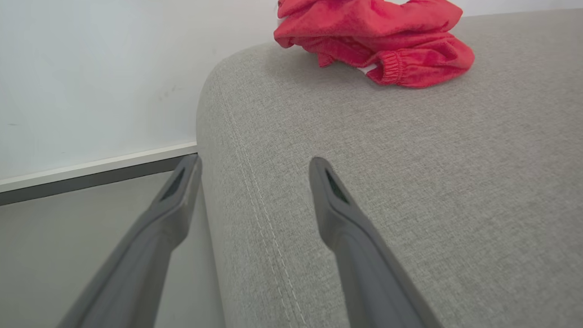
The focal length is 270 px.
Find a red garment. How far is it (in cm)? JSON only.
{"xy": [372, 32], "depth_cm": 21.4}
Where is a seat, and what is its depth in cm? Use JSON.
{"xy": [463, 193], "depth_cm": 16.5}
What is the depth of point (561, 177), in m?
0.163
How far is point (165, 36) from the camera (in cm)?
47.3
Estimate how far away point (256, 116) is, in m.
0.262
